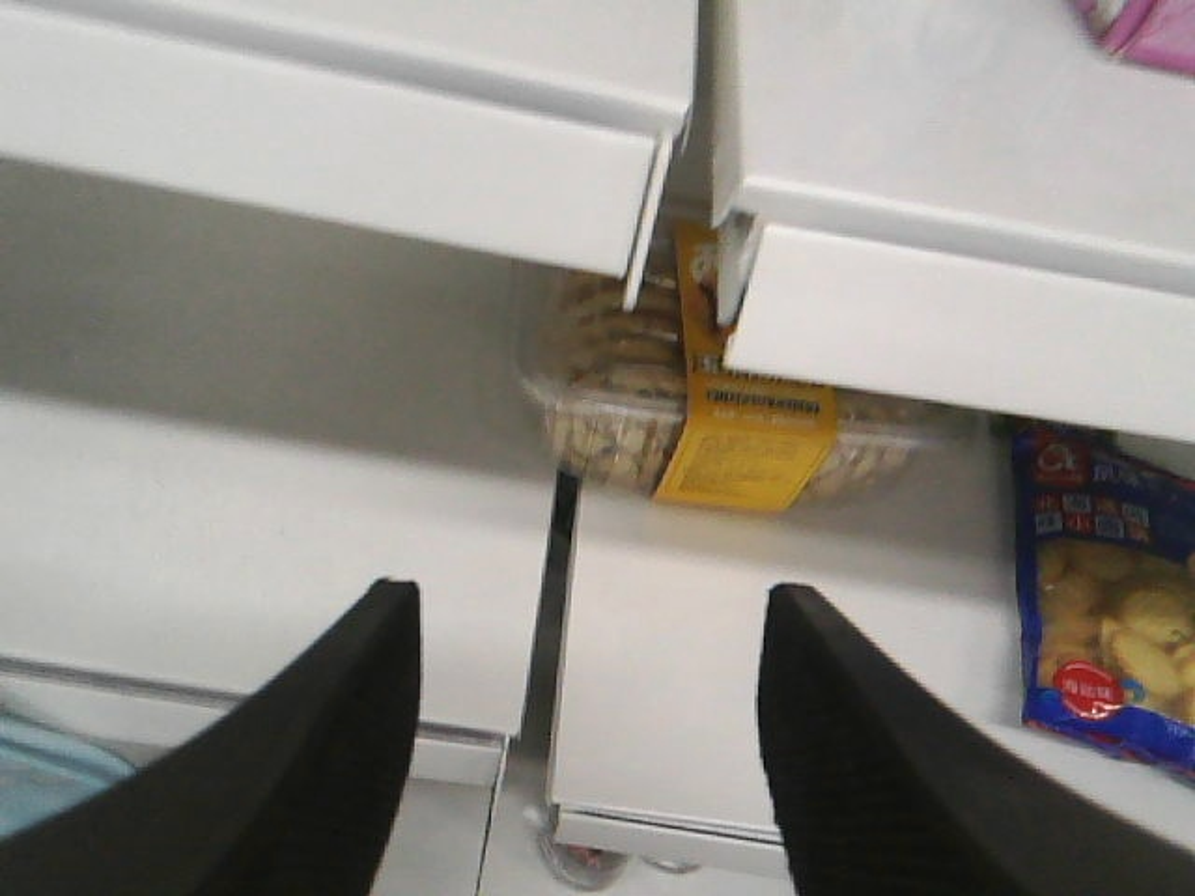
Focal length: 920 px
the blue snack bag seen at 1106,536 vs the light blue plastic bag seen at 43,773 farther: the blue snack bag
